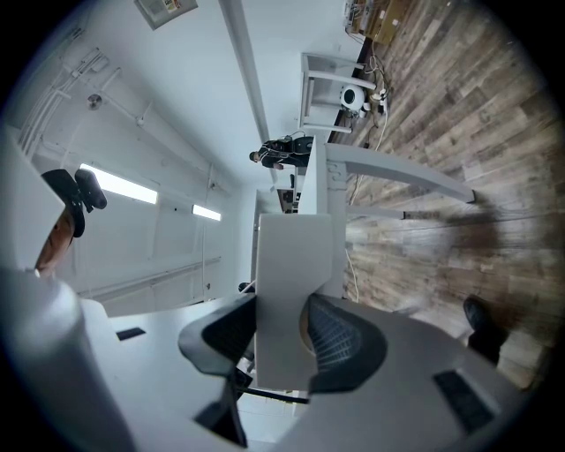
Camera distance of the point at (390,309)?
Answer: Roughly 2.6 ft.
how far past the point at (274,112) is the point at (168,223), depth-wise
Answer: Roughly 1.8 ft.
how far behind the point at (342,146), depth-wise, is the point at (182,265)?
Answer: Roughly 8.3 ft.
